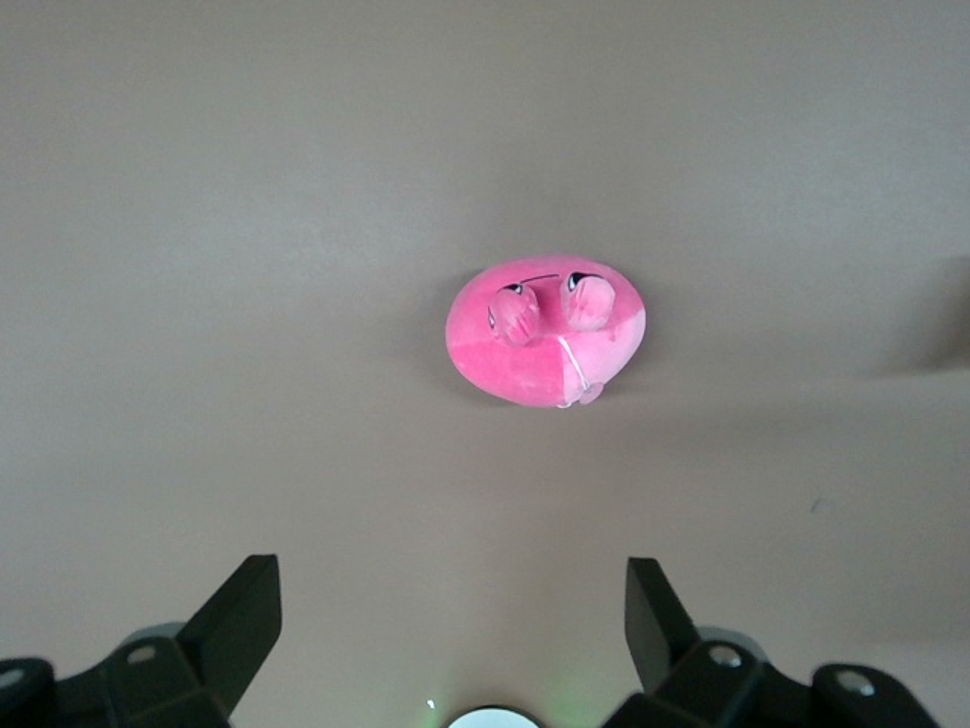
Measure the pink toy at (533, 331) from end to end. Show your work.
Physical span: about 18.7 cm
Endpoints: (446, 331), (643, 331)
Apparent span = 643 - 446 = 197 px
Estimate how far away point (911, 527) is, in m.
0.659
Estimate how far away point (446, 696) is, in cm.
73.3
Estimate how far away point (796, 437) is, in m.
0.652
